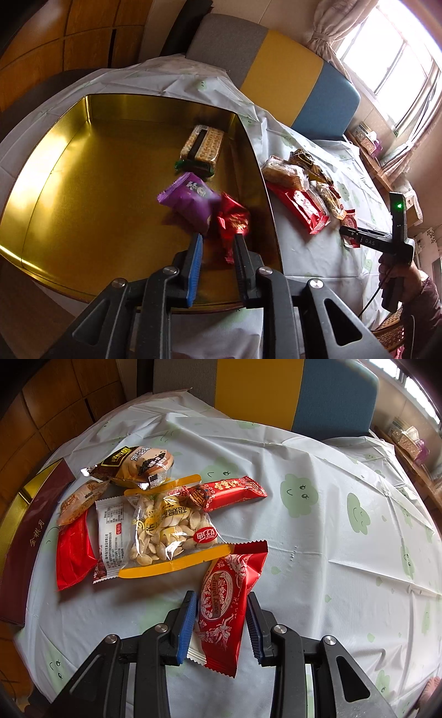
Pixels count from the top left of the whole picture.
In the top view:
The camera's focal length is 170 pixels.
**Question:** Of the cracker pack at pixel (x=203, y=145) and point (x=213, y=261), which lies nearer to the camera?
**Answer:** Point (x=213, y=261) is nearer.

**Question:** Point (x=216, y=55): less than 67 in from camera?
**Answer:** yes

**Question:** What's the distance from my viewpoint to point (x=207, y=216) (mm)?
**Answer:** I'd say 160 mm.

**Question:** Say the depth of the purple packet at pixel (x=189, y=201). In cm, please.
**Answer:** Maybe 15.7 cm.

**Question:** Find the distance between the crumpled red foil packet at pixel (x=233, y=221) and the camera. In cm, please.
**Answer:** Somewhere near 16.1 cm.

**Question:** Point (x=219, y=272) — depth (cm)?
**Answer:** Roughly 15.8 cm from the viewpoint.

